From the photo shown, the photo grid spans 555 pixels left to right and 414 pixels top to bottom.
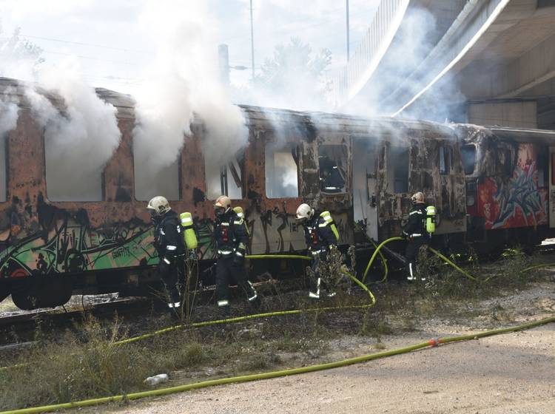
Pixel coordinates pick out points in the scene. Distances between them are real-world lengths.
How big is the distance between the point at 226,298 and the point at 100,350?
133 inches

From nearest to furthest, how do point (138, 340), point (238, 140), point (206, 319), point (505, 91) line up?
point (138, 340)
point (206, 319)
point (238, 140)
point (505, 91)

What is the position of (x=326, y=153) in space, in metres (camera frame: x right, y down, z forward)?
(0.90, -0.98, 11.97)

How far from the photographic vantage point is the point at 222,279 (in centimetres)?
923

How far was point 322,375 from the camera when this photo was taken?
609 cm

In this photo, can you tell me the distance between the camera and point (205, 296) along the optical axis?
1116cm

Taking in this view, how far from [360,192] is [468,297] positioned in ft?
11.3

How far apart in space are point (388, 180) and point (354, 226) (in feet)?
4.59

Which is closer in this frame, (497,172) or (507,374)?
(507,374)

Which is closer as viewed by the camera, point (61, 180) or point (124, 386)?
point (124, 386)

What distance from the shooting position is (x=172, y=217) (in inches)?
340

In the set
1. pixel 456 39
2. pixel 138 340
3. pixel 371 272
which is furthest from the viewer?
pixel 456 39

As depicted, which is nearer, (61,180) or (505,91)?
(61,180)

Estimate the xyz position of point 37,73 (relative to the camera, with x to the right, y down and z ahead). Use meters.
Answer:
(-3.37, -1.88, 9.22)

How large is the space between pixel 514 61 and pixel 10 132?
2084cm

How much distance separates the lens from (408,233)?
1212 cm

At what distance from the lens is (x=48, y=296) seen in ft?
29.5

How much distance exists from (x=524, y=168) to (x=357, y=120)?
568 cm

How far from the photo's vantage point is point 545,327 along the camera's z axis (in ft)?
26.2

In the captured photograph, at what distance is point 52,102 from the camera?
8773mm

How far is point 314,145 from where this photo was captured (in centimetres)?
1162

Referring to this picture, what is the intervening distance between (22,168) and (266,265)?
4574mm

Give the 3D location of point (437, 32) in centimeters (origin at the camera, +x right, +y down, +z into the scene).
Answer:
(582, -636, 2386)
